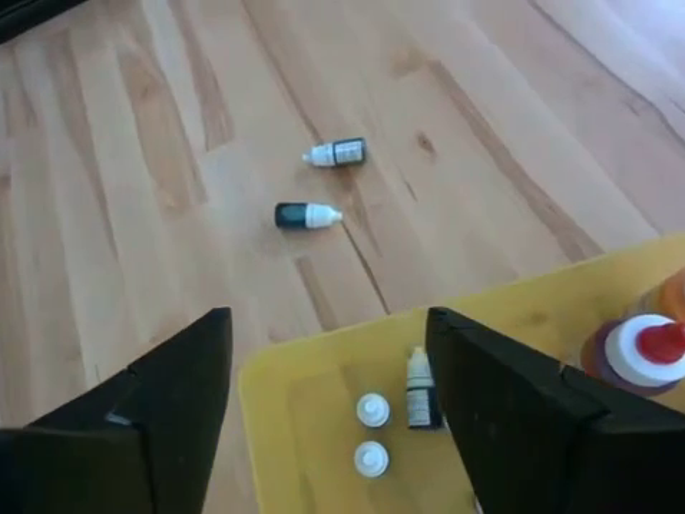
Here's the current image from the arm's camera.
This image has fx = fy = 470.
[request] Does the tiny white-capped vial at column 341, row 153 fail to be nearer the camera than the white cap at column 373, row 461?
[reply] yes
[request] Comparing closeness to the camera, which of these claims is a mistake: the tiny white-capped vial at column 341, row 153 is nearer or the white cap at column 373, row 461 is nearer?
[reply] the tiny white-capped vial is nearer
